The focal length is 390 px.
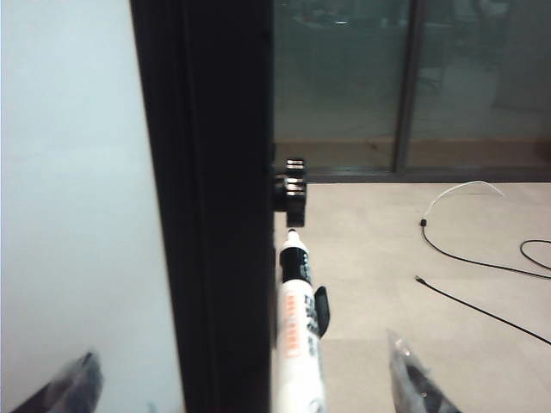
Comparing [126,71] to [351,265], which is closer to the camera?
[126,71]

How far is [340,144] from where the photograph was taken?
2.106 m

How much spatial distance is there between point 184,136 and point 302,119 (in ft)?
6.500

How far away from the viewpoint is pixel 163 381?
161mm

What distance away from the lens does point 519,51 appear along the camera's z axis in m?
1.903

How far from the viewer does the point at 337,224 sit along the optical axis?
1.822 meters

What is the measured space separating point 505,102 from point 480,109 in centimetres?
12.7

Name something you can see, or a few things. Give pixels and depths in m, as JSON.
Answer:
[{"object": "pen", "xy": [297, 344], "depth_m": 0.126}]

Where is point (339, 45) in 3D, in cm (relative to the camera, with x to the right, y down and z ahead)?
(28.2, -76.3, 187.0)

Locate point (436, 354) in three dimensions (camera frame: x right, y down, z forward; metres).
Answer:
(0.461, 0.441, 1.165)

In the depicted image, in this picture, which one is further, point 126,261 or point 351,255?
point 351,255

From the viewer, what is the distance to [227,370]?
0.459 feet

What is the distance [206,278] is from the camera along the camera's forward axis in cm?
12.3

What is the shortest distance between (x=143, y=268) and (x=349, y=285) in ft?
4.480

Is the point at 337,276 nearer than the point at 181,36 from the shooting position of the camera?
No

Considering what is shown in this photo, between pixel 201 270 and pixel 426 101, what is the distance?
6.910ft

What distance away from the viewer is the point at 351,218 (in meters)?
1.881

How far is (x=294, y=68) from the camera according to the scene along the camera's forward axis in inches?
75.27
